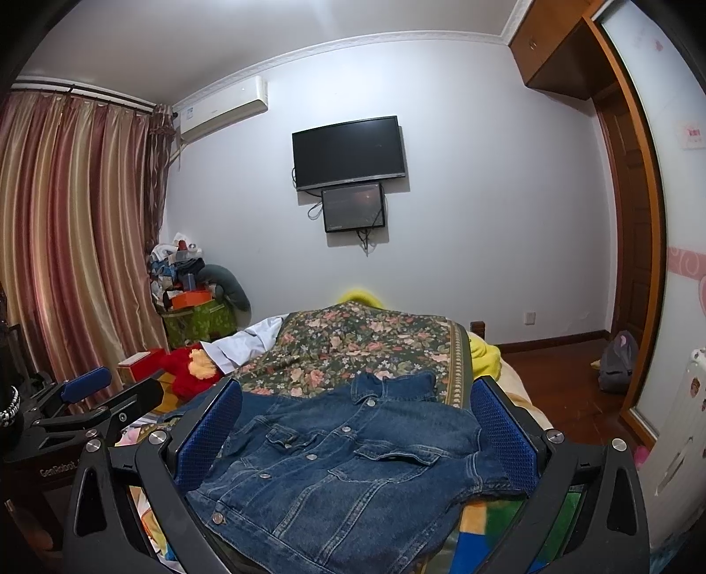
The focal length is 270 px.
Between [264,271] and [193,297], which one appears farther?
[264,271]

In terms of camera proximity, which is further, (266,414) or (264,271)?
(264,271)

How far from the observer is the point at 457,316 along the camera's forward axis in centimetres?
182.3

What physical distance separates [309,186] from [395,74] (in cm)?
108.5

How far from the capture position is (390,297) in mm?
1870

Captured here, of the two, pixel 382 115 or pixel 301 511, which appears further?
pixel 382 115

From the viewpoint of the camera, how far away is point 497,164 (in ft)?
4.97

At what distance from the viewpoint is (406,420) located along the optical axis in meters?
0.48

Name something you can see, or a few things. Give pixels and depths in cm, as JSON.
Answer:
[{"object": "yellow blanket", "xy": [481, 353], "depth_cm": 72.1}, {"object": "denim jacket", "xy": [344, 468], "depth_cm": 32.8}]

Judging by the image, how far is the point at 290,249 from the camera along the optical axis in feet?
6.22

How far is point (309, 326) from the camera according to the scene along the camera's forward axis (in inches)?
42.44

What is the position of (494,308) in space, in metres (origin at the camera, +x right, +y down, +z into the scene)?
(0.990, 0.071, 1.764)

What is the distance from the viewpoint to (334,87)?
1.56 meters

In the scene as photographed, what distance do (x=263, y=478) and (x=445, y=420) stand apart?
12.79 inches

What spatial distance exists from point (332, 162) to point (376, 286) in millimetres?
897

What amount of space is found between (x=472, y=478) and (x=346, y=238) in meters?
1.70

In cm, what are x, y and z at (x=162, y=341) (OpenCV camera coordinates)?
(-146.2, 32.5, 165.2)

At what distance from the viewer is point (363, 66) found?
147.9cm
